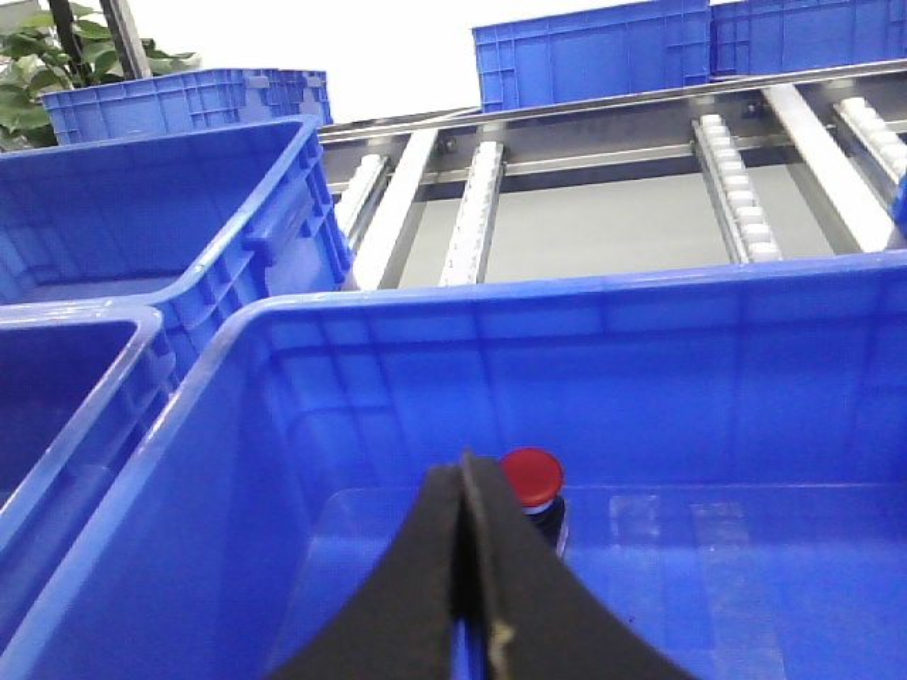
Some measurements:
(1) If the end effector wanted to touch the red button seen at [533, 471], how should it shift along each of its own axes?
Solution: Right: 0.042 metres; down: 0.140 metres; forward: 0.234 metres
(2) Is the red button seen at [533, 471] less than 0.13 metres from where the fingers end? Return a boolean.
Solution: False
